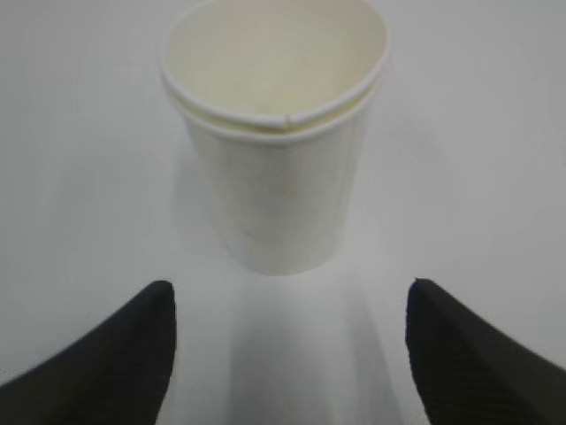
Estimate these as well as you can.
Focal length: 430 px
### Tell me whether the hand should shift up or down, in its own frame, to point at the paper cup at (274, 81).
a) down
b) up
b

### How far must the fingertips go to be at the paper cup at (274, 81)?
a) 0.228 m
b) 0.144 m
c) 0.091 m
c

